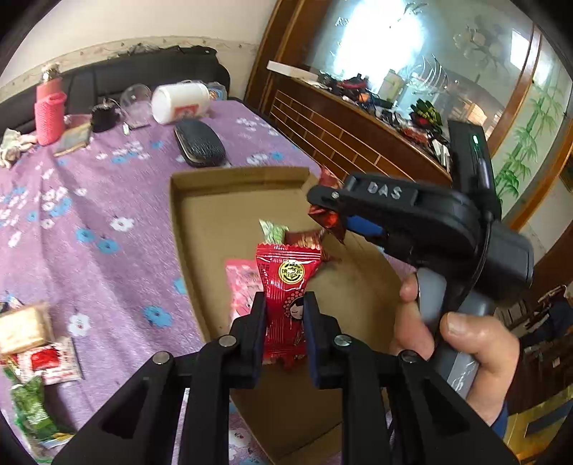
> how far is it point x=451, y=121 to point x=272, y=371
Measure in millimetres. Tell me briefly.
In the real scene, point x=451, y=121 and point x=272, y=371 are separated by 236 mm, point to point.
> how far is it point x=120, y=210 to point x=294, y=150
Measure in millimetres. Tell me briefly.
In the real scene, point x=120, y=210 and point x=294, y=150 are separated by 337 mm, point to point.
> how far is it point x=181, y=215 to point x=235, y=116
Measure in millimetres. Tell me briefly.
In the real scene, point x=181, y=215 and point x=235, y=116 are separated by 366 mm, point to point.
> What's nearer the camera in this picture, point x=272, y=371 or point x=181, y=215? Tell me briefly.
Of point x=181, y=215 and point x=272, y=371, the one nearer the lens is point x=272, y=371.
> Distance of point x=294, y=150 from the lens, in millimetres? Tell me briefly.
Looking through the camera, point x=294, y=150 is about 419 mm away.
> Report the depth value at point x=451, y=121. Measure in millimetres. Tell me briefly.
The range from the camera to point x=451, y=121 is 105 mm.
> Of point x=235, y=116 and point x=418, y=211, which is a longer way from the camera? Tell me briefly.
Seen from the camera, of point x=235, y=116 and point x=418, y=211 the further one is point x=235, y=116.
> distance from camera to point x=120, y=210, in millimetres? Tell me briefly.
The z-distance from the camera to point x=120, y=210 is 206 mm.
